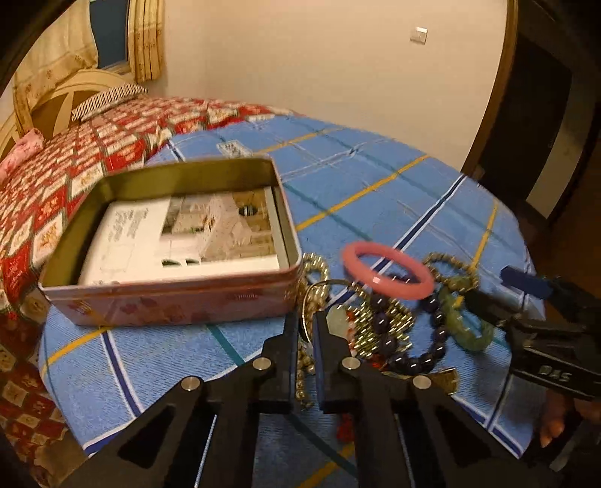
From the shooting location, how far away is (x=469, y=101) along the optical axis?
2.329 ft

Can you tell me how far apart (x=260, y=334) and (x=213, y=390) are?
7.8cm

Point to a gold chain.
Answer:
[314, 297]

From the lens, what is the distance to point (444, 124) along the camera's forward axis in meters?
0.880

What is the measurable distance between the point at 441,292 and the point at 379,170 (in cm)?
20.7

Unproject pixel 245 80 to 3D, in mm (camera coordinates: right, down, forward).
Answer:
(-465, -1430, 1408)

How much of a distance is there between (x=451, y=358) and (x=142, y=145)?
54.6cm

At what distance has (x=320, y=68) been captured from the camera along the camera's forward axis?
1.059 meters

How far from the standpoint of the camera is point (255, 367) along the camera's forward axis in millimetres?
76

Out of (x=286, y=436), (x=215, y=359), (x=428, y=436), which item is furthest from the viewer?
(x=215, y=359)

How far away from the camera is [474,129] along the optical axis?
0.789 meters

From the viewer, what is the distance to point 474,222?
247 mm

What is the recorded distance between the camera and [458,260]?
19.2cm

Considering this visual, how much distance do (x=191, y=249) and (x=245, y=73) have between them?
1.910 m

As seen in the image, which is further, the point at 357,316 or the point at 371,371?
the point at 357,316

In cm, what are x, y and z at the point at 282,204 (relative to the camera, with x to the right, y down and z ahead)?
(-1.6, -4.2, 17.6)

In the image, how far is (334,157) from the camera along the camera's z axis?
314 millimetres

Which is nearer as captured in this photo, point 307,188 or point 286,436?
point 286,436
